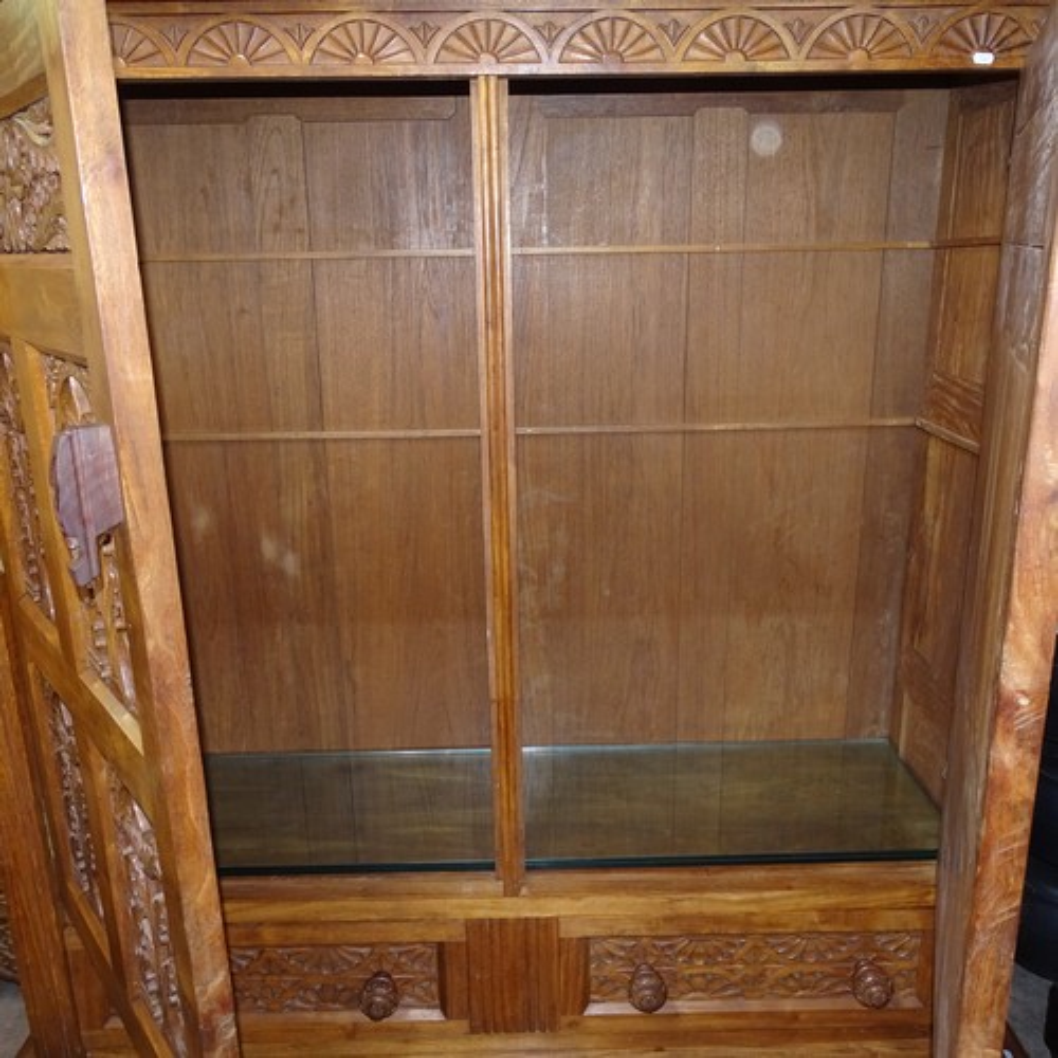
### How broad is the wooden plank at (496, 470)?
[a] 0.05 m
[b] 0.03 m
[a] 0.05 m

### Need the carved geometric panel at (106, 582)'s length.
[a] 0.44 m
[b] 0.75 m
[a] 0.44 m

### What's the range from the camera to the wooden drawer front at (758, 972)?
[a] 2.50 m
[b] 4.18 m
[c] 1.49 m
[a] 2.50 m

### Measure the wooden plank at (496, 470) for me, longest side.
[a] 1.20 m
[b] 0.69 m
[a] 1.20 m

